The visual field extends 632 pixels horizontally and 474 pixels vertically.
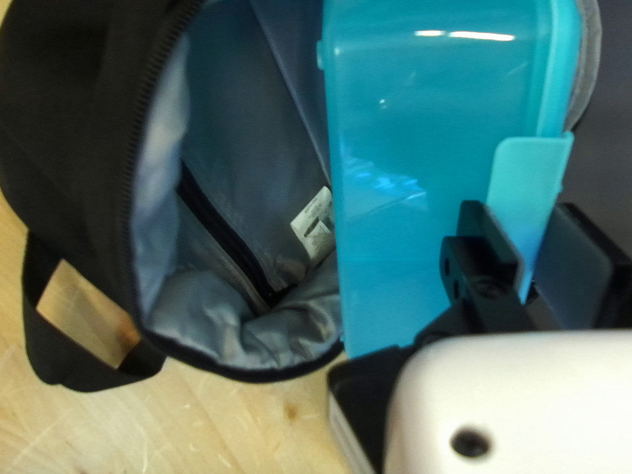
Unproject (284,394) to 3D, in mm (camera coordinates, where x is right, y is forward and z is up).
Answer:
(-28, 415, -140)

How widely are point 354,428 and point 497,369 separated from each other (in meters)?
0.03

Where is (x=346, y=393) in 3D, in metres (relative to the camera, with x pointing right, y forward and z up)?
(0.006, 0.095, -0.032)

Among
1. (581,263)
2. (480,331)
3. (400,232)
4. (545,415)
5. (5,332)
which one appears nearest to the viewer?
(545,415)

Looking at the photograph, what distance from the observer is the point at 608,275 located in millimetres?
116

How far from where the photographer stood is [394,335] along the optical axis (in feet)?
0.59

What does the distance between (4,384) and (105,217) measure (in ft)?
0.56

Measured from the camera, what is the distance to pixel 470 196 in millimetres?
154

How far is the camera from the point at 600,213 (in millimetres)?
753

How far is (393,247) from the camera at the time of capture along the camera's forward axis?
0.16 m

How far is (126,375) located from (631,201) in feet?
2.51

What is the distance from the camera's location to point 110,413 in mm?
303

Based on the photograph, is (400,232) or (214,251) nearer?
(400,232)

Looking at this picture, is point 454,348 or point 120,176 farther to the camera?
point 120,176

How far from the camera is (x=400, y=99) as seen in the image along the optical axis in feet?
0.47

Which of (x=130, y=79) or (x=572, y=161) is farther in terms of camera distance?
(x=572, y=161)

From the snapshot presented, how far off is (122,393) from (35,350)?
0.241 ft

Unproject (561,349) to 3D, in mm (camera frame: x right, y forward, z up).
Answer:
(41, 75, -19)

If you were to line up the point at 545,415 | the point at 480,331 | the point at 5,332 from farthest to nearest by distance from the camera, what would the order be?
the point at 5,332 → the point at 480,331 → the point at 545,415

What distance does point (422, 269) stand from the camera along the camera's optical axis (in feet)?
0.53

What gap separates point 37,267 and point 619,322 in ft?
0.86

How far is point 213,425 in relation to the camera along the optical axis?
363 millimetres
